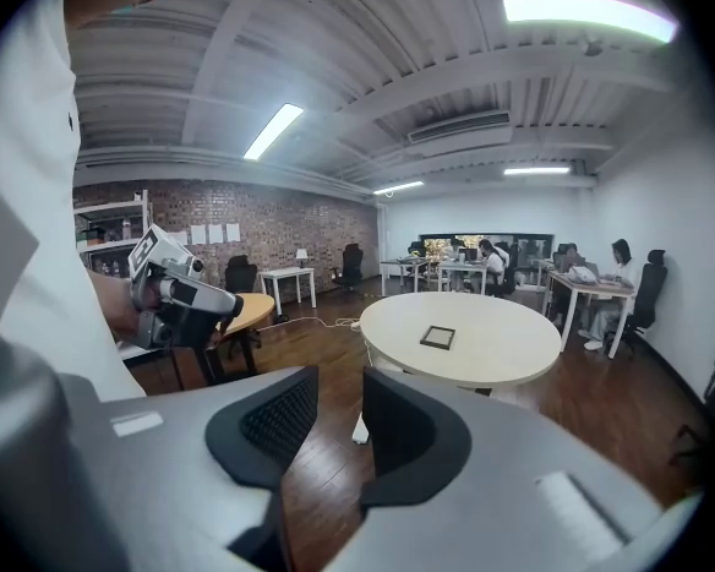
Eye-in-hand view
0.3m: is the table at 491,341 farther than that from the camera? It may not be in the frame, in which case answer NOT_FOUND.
yes
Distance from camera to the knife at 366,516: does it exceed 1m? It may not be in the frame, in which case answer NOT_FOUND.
NOT_FOUND
